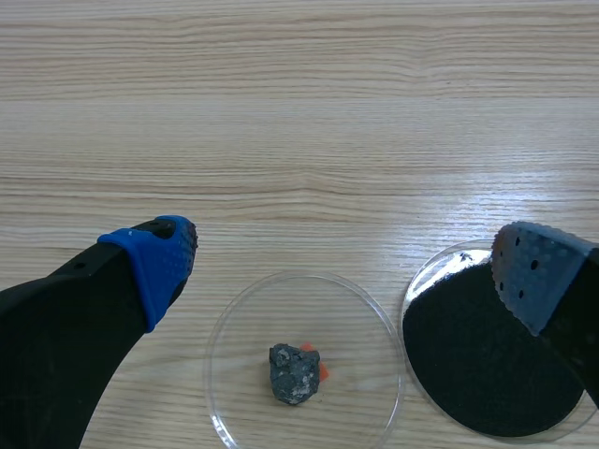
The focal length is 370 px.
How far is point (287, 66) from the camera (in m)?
0.258
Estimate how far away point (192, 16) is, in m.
0.284
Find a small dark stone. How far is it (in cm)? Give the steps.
Location: (296, 373)
Edges: (270, 374), (319, 374)
Size in pixels = 319 - 270 = 49 px
Actual size ≈ 2.2 cm
Distance from the camera = focal length · actual size / size in pixels = 370 · 2.2 / 49 = 16.6 cm
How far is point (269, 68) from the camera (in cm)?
25.8
